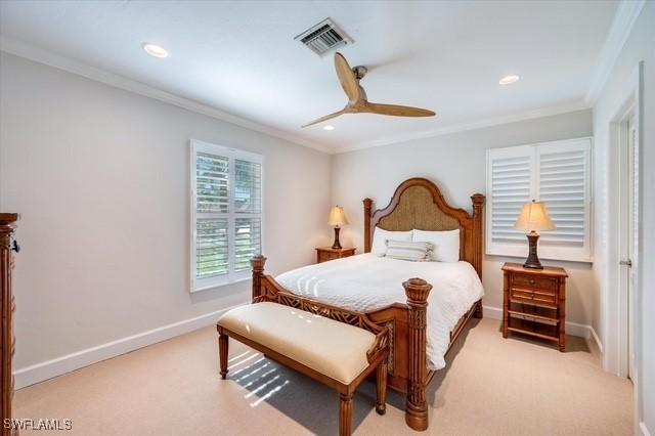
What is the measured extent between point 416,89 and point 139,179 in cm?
292

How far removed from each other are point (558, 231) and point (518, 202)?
51 cm

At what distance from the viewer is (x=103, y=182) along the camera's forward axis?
250 centimetres

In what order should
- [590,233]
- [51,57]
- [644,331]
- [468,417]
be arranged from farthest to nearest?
[590,233]
[51,57]
[468,417]
[644,331]

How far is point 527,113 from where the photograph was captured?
3.28 m

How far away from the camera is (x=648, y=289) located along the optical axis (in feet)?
4.79

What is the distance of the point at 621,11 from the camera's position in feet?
5.51

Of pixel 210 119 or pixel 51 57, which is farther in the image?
pixel 210 119

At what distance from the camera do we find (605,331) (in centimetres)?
236

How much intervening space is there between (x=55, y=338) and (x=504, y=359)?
3.89m

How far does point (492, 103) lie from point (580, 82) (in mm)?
728

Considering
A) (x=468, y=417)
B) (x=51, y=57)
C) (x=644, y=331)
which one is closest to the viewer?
(x=644, y=331)

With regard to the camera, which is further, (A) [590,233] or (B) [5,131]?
(A) [590,233]

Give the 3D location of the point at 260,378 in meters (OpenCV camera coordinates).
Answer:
(-0.55, 1.32, 2.25)

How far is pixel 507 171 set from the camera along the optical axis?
11.2 ft

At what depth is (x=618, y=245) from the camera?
2242mm

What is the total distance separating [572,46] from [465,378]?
107 inches

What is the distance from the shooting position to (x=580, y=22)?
1.79 m

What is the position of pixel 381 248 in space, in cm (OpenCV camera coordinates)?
(78, 44, 396)

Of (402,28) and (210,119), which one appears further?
(210,119)

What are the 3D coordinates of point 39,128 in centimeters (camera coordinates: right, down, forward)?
(-231, -72, 218)

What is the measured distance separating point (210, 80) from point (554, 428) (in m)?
3.76

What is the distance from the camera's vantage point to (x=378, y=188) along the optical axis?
456 centimetres
